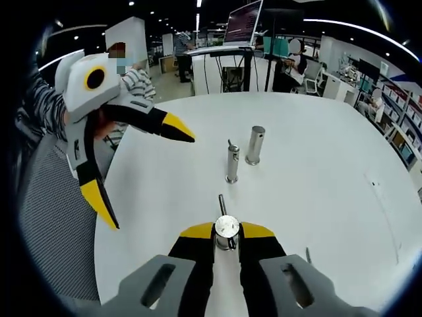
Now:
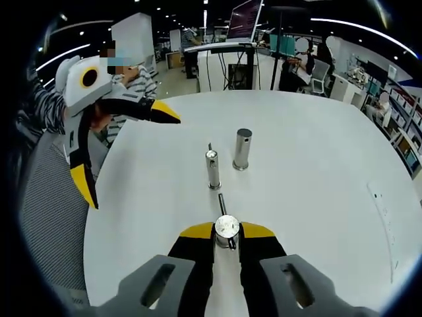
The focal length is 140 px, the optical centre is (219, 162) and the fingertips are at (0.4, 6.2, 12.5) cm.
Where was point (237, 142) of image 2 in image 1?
[252, 137]
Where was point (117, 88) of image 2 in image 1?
[124, 92]
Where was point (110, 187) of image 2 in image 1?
[120, 190]
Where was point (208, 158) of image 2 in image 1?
[231, 152]
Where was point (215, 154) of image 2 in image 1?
[237, 148]
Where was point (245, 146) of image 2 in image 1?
[259, 142]
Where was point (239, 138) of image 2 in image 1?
[253, 134]
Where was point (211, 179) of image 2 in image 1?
[229, 173]
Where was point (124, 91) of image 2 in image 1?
[132, 98]
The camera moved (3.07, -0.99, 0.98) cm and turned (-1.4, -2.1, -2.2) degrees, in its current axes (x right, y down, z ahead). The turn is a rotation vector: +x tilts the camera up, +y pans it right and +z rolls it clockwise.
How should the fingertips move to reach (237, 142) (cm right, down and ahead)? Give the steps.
Match in image 1: (252, 137)
Lens distortion: small
Corrected for the turn = (252, 137) rotated by (1.4, 2.1, 2.2) degrees = (259, 135)
Disparity in x = 259 − 237 = 22 px
Pixels from centre = 259 − 219 = 40 px
Depth = (focal length × move right − pixels from centre × move ahead) / disparity = (140 × 3.07 − 40 × 0.98) / 22 = (429.8 − 39.2) / 22 = 390.6 / 22 = 17.8 cm
Right of the camera = (x − centre x) × depth / focal length = (237 − 219) × 17.8 / 140 = 2.3 cm
Down from the camera = (y − centre y) × depth / focal length = (142 − 162) × 17.8 / 140 = -2.5 cm
From the fingertips = (right, down, depth) − fingertips = (2.3, -2.5, 17.8) − (0.4, 6.2, 12.5) = (1.9, -8.7, 5.3) cm
Would the fingertips close on that exact spot? no
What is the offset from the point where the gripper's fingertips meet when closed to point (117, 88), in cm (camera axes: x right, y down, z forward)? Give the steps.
Match in image 1: (124, 92)
Lens distortion: too large to triangulate
Estimated depth ≈ 15.1 cm
Right of the camera ≈ -15.9 cm
Down from the camera ≈ -11.5 cm
From the fingertips = (right, down, depth) − fingertips = (-15.9, -11.5, 15.1) − (0.4, 6.2, 12.5) = (-16.3, -17.7, 2.6) cm
Would the fingertips close on that exact spot? no
